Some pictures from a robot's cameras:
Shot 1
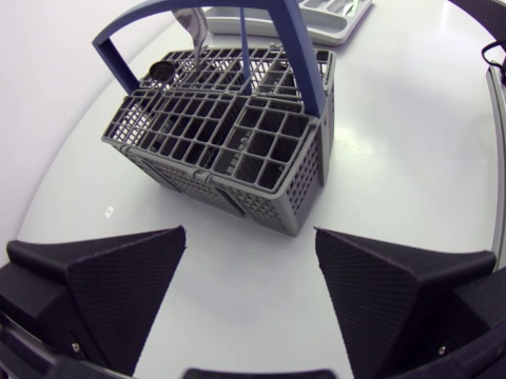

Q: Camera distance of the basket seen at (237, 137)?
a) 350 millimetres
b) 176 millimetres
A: b
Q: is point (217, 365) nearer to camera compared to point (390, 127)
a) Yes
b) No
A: a
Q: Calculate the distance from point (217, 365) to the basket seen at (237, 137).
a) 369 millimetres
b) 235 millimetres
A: b
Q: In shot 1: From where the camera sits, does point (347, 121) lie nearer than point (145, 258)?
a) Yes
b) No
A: b
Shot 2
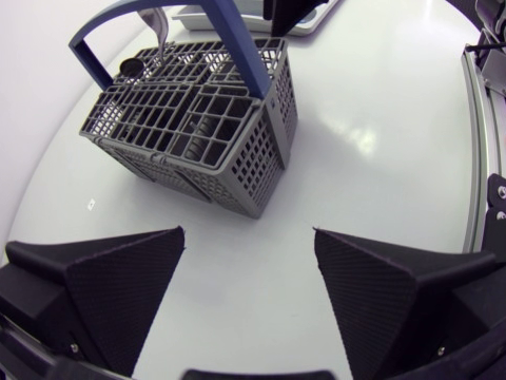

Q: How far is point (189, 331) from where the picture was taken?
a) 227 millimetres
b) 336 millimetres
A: a
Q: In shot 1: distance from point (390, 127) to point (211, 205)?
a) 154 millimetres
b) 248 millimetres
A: b
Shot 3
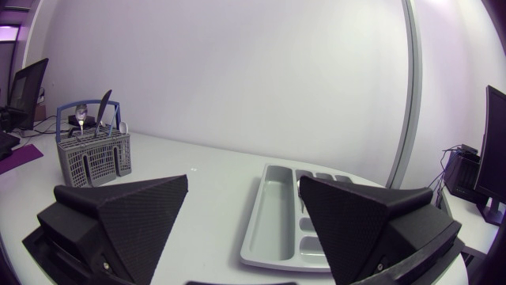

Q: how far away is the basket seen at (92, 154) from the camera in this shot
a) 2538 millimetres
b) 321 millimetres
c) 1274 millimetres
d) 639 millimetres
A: b
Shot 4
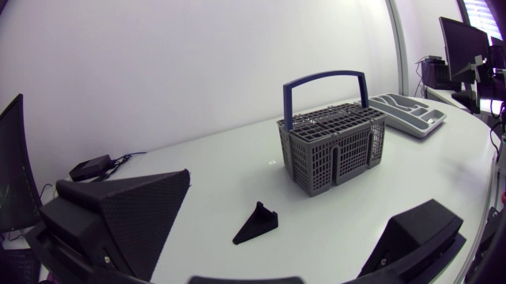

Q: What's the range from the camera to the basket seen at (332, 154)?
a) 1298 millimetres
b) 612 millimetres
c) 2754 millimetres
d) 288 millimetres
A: d
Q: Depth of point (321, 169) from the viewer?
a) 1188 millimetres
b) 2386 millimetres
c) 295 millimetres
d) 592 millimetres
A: c
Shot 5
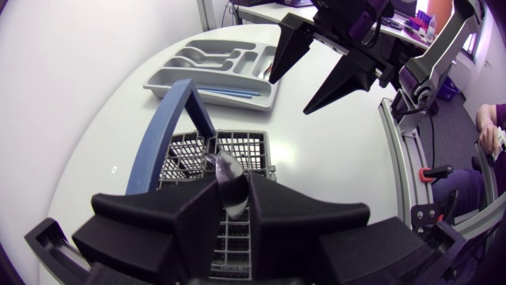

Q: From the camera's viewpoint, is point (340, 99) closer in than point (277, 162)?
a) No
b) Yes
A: a
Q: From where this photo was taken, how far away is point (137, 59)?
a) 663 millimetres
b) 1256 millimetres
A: a
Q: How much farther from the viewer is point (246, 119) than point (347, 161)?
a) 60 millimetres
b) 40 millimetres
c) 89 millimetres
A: c
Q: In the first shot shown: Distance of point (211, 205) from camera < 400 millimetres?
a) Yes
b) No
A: a
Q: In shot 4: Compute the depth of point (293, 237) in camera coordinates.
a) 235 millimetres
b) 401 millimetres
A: a
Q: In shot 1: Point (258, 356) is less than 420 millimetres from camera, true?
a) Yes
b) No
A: a
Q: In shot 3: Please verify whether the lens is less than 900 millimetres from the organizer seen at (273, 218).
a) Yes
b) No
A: a
